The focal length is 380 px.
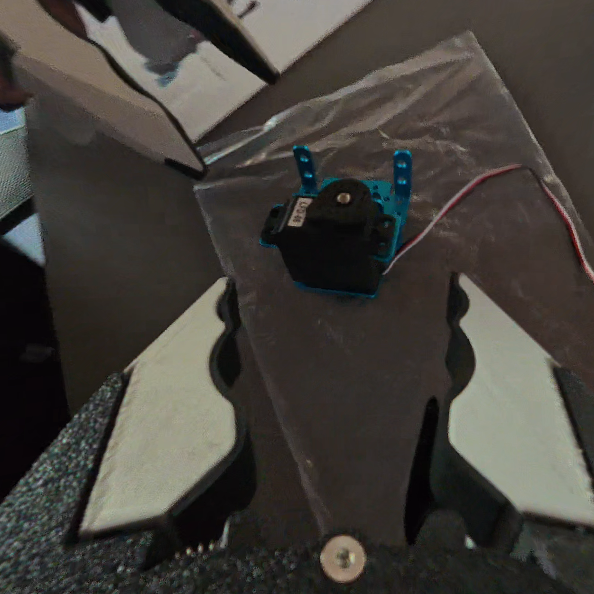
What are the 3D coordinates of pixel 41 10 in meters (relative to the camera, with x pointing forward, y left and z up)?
(0.146, 0.082, 0.095)

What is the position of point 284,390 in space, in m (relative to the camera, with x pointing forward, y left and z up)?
(0.187, 0.004, -0.047)

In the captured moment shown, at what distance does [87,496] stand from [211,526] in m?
0.021

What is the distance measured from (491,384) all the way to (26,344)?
0.240 m

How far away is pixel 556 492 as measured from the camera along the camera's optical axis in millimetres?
56

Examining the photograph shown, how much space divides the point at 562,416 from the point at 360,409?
0.374ft

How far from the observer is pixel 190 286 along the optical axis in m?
0.211

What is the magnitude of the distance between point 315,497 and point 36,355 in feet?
0.559

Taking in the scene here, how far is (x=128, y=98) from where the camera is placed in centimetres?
15.1

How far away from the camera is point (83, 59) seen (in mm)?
148

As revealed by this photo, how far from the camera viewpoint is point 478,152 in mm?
193

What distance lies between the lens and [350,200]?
143mm

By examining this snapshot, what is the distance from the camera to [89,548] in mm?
60

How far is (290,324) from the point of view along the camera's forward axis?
194mm

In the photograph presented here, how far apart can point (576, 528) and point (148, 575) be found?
62 millimetres

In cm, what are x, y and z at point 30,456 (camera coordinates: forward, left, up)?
(20.5, 12.8, -8.0)

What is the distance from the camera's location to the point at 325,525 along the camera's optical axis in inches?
6.64
